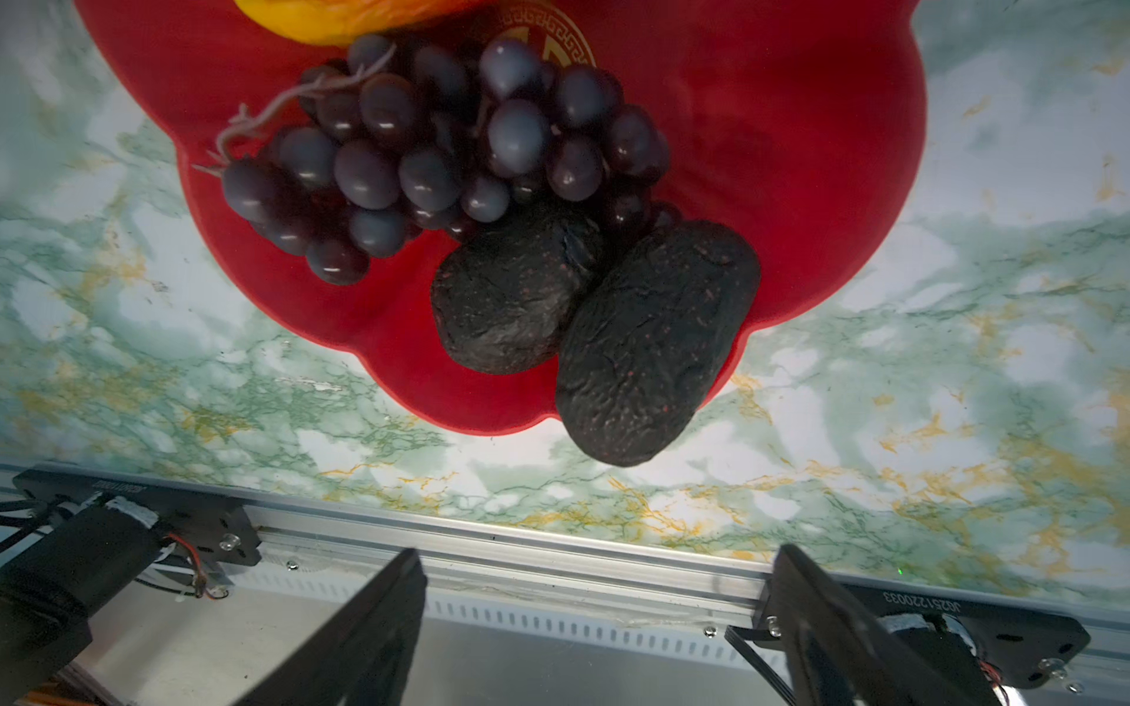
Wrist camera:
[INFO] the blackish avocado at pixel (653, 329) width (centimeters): 4.9
